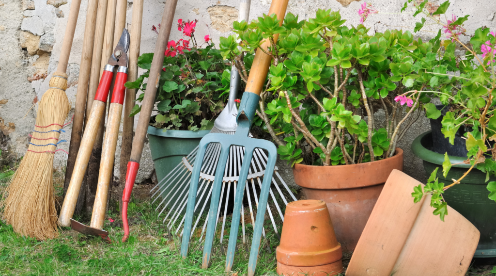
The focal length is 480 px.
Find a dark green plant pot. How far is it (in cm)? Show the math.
Position in the image: (171, 152)
Edge pixels: (162, 193), (177, 131)
Span in the image = √((177 - 162)² + (193 - 131)²) = 64 px
Physical span ≈ 22.8 cm
Depth = focal length × physical span / span in the image = 480 × 22.8 / 64 = 171.0 cm
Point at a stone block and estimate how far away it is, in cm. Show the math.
Position in the image: (223, 17)
Edge pixels: (207, 11), (237, 19)
Span in the image = √((237 - 207)² + (19 - 11)²) = 31 px
Physical span ≈ 12.7 cm
Depth = focal length × physical span / span in the image = 480 × 12.7 / 31 = 196.6 cm
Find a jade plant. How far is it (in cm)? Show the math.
Position in the image: (334, 85)
Edge pixels: (224, 57), (422, 109)
Span in the image = √((422 - 224)² + (109 - 57)²) = 205 px
Physical span ≈ 57.8 cm
Depth = focal length × physical span / span in the image = 480 × 57.8 / 205 = 135.3 cm
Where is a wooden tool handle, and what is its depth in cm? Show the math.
Position in the image: (81, 163)
Edge pixels: (62, 225), (100, 101)
Span in the image = √((100 - 62)² + (225 - 101)²) = 130 px
Physical span ≈ 43.1 cm
Depth = focal length × physical span / span in the image = 480 × 43.1 / 130 = 159.1 cm
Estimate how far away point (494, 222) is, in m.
1.323
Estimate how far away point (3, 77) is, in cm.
202.7
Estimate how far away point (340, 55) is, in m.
1.225
